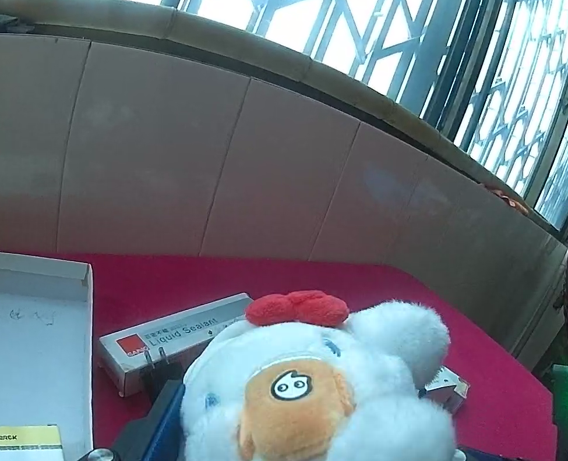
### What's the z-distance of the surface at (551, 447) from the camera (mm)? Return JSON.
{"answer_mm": 316}

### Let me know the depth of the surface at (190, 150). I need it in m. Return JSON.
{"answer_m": 0.43}

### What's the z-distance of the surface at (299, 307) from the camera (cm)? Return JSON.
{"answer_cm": 12}

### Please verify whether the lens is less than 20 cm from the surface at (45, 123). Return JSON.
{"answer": false}

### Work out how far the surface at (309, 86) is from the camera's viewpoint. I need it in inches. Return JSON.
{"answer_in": 21}

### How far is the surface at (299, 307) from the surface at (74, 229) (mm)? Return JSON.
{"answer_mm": 384}

